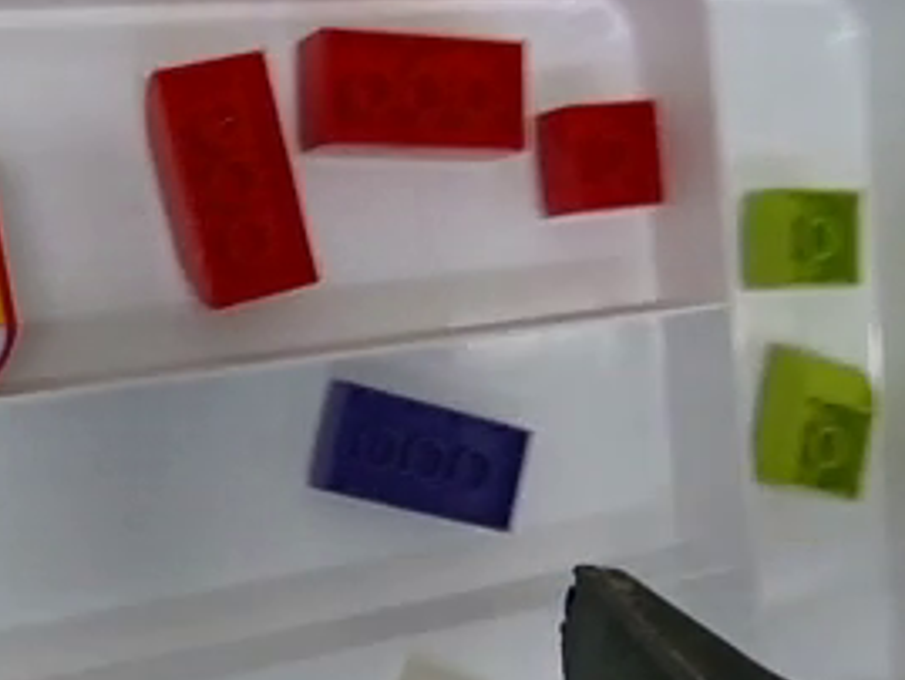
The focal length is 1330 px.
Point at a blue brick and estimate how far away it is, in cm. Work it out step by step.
Pixel: (395, 449)
Edge pixels: (406, 511), (432, 406)
Size in pixels = sqrt((432 - 406)^2 + (511 - 406)^2) = 108 px
Physical size ≈ 3.1 cm
Distance = focal length * physical size / size in pixels = 1330 * 3.1 / 108 = 38.2 cm
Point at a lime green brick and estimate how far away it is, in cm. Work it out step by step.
Pixel: (812, 398)
Edge pixels: (802, 486), (826, 357)
Size in pixels = sqrt((826 - 802)^2 + (486 - 357)^2) = 131 px
Physical size ≈ 4.3 cm
Distance = focal length * physical size / size in pixels = 1330 * 4.3 / 131 = 43.7 cm
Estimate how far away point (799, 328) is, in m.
0.450
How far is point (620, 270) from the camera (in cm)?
42.1
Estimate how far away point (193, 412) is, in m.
0.371
